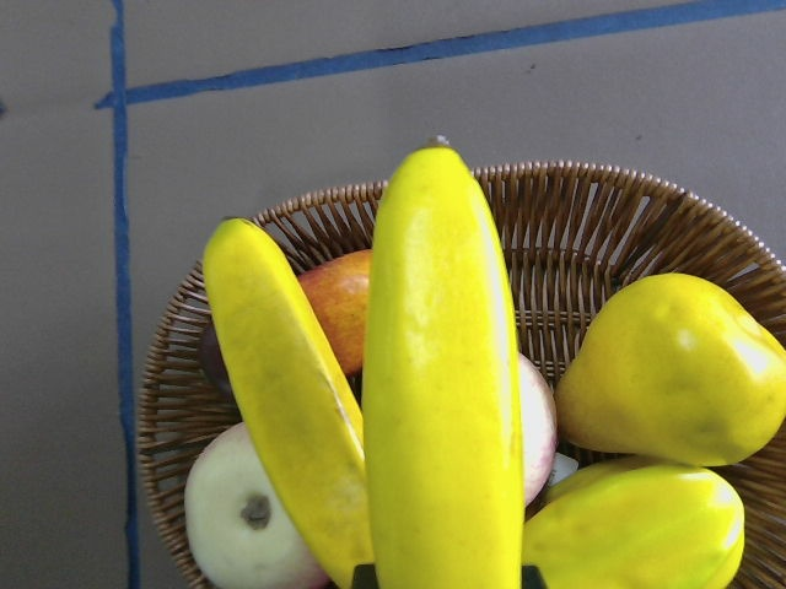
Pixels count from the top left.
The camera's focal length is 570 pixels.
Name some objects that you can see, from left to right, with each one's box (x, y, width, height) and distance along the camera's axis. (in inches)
brown wicker basket: [138, 162, 648, 426], 10.6 in
white apple: [184, 422, 145, 167], 9.1 in
dark purple fruit: [198, 323, 35, 75], 10.4 in
white apple: [518, 353, 40, 151], 8.8 in
yellow pear: [555, 274, 231, 192], 8.1 in

